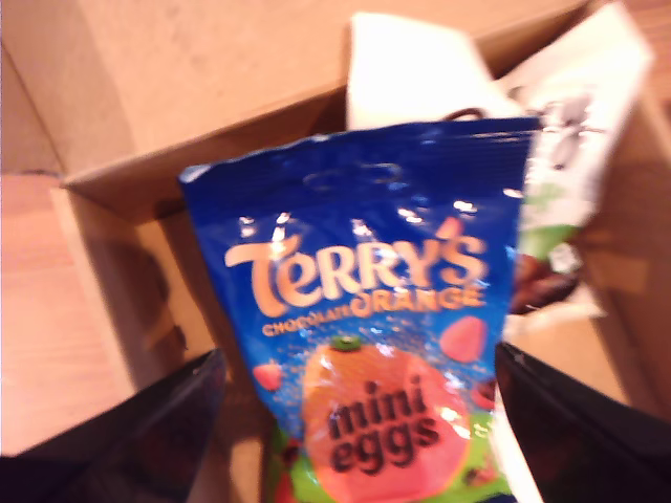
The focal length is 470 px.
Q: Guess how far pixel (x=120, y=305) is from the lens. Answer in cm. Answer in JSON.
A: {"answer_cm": 15.9}
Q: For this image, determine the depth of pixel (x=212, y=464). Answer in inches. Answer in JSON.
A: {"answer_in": 7.4}
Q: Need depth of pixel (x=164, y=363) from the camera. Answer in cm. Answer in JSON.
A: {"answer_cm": 17.8}
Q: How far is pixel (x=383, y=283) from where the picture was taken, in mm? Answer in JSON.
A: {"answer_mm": 156}
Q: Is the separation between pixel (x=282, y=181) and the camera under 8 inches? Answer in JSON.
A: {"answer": true}
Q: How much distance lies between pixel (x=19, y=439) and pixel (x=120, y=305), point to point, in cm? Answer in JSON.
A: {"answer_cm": 8.8}
